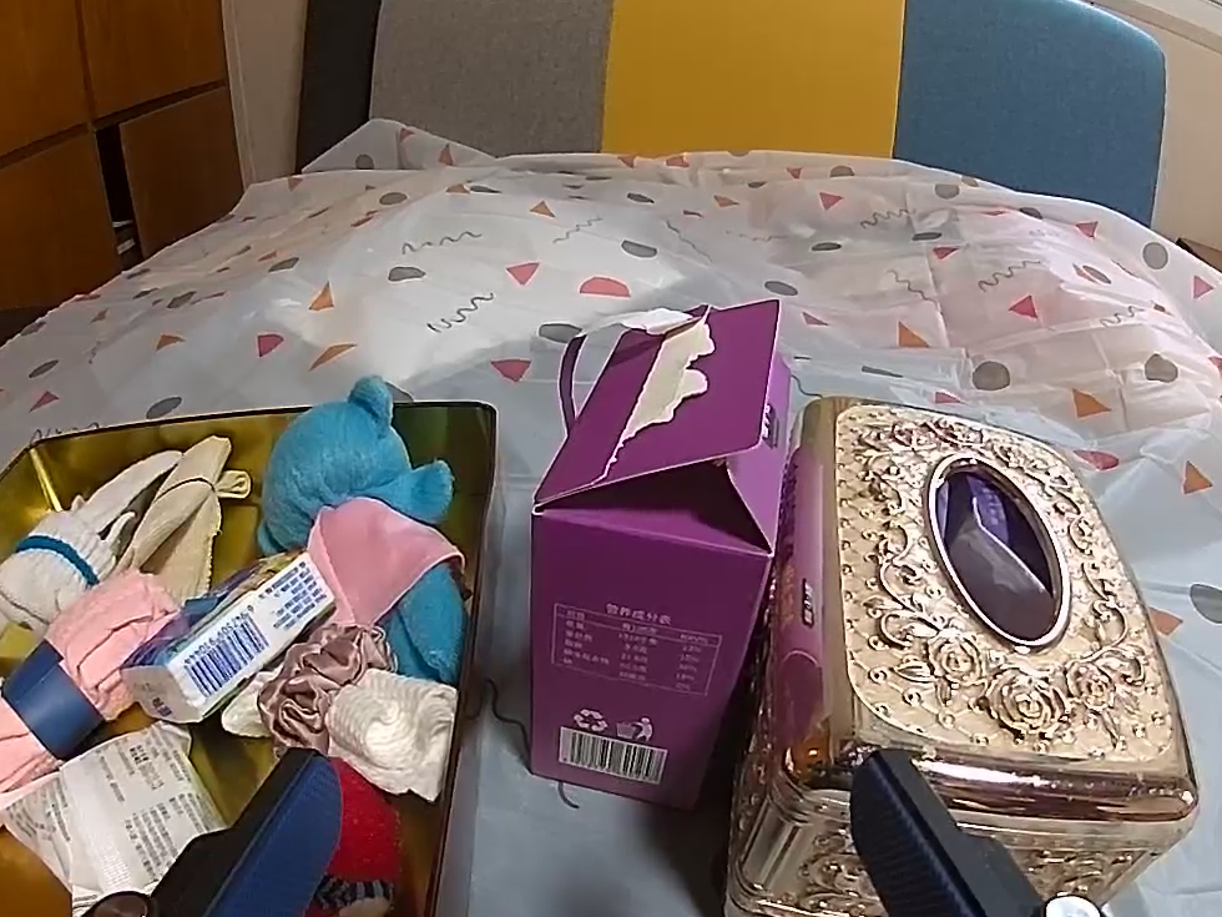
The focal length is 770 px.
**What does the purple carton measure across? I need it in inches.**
About 2.3in.

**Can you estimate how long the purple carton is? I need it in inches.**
About 5.9in.

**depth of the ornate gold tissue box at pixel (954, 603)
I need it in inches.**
About 7.3in.

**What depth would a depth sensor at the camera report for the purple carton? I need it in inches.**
About 7.1in.

